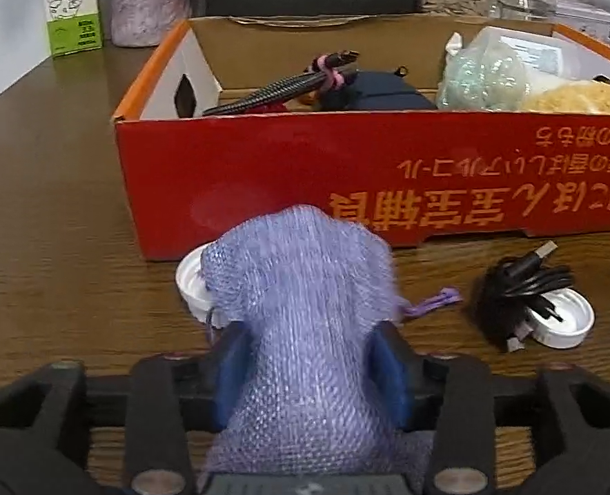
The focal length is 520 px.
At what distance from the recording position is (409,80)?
0.42m

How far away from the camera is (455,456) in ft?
0.22

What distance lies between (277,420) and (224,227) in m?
0.12

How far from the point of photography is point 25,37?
26.51 inches

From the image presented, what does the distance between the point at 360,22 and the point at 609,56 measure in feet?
0.67

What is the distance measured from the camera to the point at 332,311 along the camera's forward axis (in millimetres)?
152

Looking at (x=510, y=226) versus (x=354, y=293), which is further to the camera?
(x=510, y=226)

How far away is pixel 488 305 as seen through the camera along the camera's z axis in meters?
0.20

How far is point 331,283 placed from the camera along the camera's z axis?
16.0cm

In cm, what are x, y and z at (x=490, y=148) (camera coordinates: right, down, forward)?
(8.1, -4.2, 21.1)

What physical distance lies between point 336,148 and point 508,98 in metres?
0.15

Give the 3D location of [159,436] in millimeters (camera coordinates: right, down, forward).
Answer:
(-22, 29, 73)

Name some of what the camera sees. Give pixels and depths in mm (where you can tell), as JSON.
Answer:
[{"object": "red box", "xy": [385, 193], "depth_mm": 223}, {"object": "coiled black cable", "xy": [523, 296]}, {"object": "purple woven pouch", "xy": [309, 296], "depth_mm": 155}, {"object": "white lid", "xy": [571, 320], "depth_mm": 189}]

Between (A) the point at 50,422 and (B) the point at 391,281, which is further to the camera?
(B) the point at 391,281

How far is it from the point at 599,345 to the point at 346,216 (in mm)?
126

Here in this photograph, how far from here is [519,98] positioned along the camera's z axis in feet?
0.95

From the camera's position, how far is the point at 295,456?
0.396 ft

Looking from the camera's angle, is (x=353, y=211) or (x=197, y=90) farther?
(x=197, y=90)
